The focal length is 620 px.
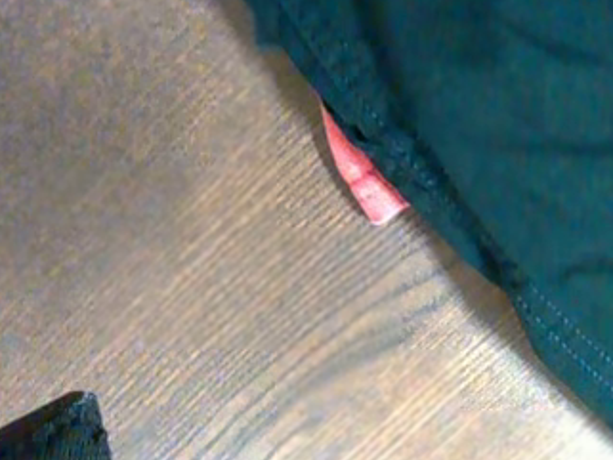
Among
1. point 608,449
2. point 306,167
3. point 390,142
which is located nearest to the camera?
point 390,142

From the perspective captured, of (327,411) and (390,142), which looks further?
(327,411)

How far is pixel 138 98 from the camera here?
19.6cm

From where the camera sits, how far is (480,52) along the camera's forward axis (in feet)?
0.584

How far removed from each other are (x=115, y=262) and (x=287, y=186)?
60 millimetres

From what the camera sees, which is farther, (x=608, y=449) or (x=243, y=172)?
(x=608, y=449)

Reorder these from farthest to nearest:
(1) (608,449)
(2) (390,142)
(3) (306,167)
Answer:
(1) (608,449)
(3) (306,167)
(2) (390,142)

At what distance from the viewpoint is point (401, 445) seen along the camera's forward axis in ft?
0.727

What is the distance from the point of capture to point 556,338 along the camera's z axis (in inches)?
7.64

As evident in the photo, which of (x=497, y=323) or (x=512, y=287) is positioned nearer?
(x=512, y=287)

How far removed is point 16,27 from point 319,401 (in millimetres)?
152

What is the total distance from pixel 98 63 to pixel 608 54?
0.521ft

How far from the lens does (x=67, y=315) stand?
213mm

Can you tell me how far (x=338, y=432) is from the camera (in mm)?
221

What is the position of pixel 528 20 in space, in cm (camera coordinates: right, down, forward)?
(6.8, -6.4, 18.0)

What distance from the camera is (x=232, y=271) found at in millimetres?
208

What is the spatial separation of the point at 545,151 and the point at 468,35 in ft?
0.146

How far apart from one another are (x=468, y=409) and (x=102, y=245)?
0.136 metres

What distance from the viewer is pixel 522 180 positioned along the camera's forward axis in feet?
0.612

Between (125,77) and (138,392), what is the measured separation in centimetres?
10.3

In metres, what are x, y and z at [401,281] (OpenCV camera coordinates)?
(0.033, 0.017, 0.207)

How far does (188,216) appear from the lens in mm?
204

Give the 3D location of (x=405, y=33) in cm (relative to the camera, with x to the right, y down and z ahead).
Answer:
(2.8, -5.6, 17.2)
